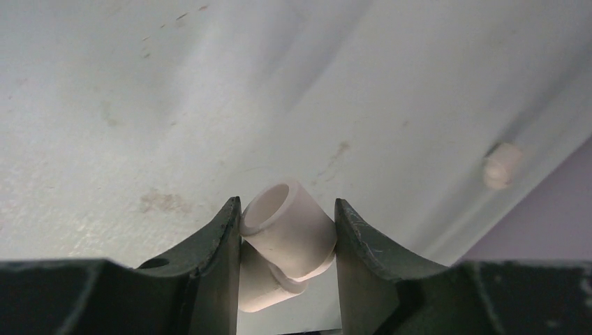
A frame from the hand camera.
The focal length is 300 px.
Operator: To measure how far the short white fitting at pixel (502, 160) is from the gripper, holding the tape's zero end at the short white fitting at pixel (502, 160), which way would the tape run as seen from the camera, left or right?
Robot: left
Operator: Towing the stubby white fitting at pixel (286, 225) and the short white fitting at pixel (502, 160) away from the lens together, is the stubby white fitting at pixel (286, 225) the trailing one?
Robot: yes
Operator: Sorting objects by depth in ascending order, with depth measured from the camera, which comes last, the short white fitting at pixel (502, 160) or the stubby white fitting at pixel (286, 225)?
Robot: the short white fitting
Operator: After a 180-degree roll of the camera about its lens axis, is the stubby white fitting at pixel (286, 225) pictured to the right or left of the short white fitting at pixel (502, 160)?
Robot: right
Operator: If pixels are streamed from the bottom row upward, does the short white fitting at pixel (502, 160) arrive after the stubby white fitting at pixel (286, 225)?
Robot: yes
